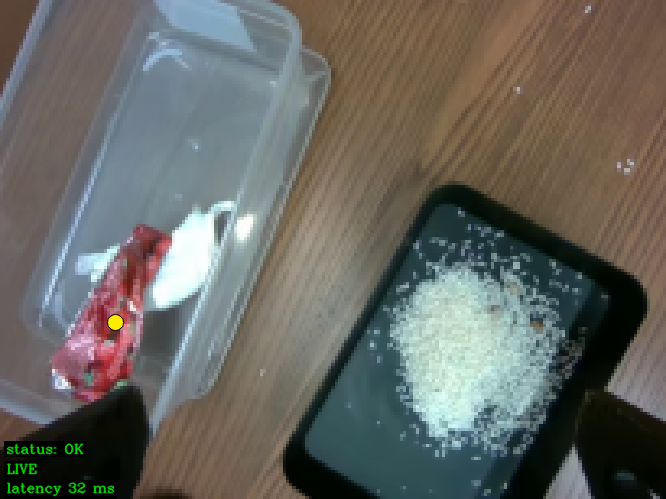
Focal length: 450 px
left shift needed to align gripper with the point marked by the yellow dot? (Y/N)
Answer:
Y
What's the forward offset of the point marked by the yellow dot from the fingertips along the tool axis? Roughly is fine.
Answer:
~21 cm
